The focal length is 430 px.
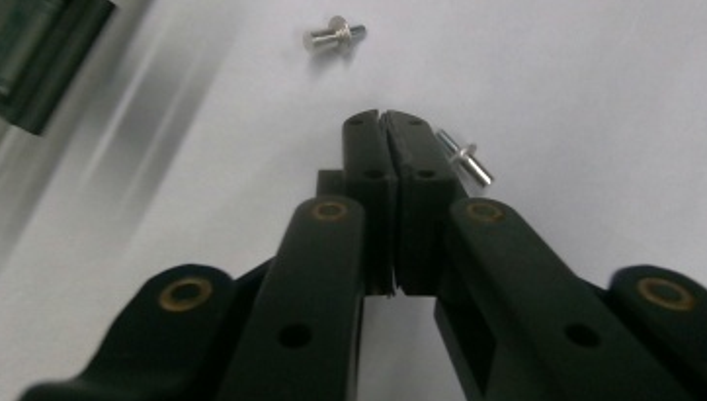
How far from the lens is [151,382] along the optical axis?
4.9cm

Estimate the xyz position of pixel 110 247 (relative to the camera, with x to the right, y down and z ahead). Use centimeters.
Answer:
(-6.1, 1.2, 10.7)

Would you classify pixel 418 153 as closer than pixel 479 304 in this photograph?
No

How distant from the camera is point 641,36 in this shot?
0.12 m

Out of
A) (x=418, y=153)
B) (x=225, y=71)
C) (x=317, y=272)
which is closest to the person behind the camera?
(x=317, y=272)

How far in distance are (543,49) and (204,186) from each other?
0.10 metres

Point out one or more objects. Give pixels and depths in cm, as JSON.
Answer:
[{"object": "compartment box", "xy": [12, 42], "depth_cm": 7.8}]

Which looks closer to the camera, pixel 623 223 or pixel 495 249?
pixel 495 249

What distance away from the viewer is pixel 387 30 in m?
0.11

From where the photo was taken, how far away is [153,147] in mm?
107

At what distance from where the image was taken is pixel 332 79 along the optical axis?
11.0 centimetres

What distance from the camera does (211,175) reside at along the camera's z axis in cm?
10.8

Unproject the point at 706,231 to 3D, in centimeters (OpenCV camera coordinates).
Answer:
(9.8, 0.9, 11.7)

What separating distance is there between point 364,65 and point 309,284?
68 millimetres

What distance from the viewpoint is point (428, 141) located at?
3.60 inches

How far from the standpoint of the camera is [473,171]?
10.9 cm

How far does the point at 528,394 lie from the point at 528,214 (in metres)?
0.07

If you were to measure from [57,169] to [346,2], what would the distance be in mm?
85
